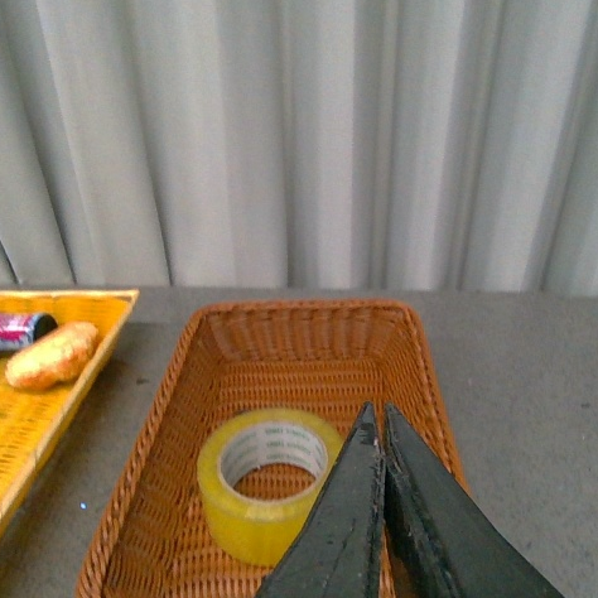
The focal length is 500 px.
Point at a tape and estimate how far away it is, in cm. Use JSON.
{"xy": [254, 529], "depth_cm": 32.5}
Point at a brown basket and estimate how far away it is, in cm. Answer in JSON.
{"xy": [318, 357], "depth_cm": 56.3}
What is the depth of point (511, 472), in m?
0.44
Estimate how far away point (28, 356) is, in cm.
50.4
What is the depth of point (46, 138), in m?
0.64
